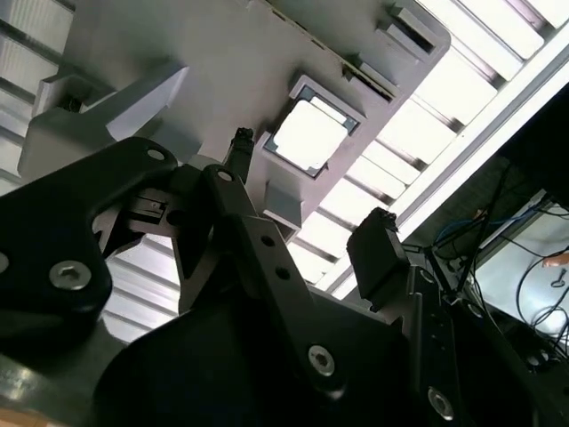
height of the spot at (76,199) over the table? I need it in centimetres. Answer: ~19.6 centimeters
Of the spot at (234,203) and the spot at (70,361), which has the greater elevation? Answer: the spot at (70,361)
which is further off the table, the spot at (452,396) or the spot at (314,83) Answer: the spot at (452,396)
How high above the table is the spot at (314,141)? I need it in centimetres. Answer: ~1.9 centimeters
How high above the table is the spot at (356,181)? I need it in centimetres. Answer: ~0.0 centimeters
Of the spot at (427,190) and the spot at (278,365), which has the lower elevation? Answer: the spot at (427,190)
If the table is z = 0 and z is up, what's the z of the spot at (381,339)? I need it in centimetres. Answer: ~20.9 centimeters
